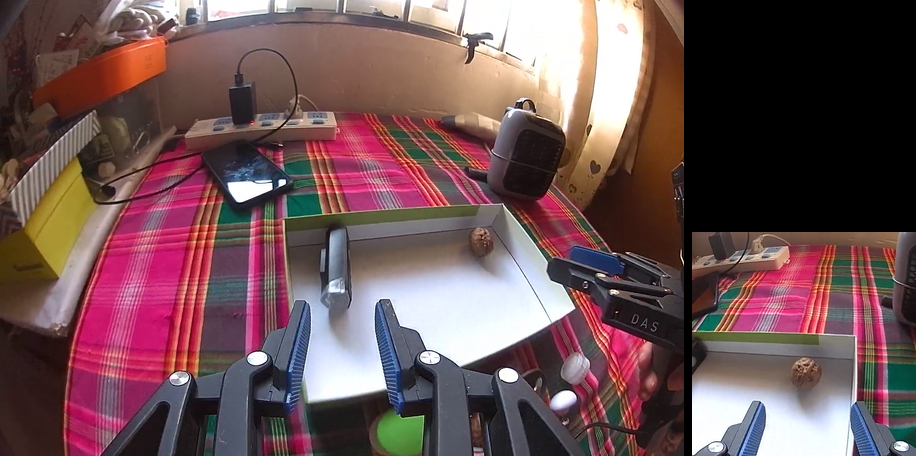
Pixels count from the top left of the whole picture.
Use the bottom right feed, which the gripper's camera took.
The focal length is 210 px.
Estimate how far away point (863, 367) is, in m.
0.217
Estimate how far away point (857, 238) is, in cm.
46.5
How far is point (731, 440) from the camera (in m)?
0.081
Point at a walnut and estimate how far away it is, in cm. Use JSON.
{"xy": [805, 372], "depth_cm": 18.9}
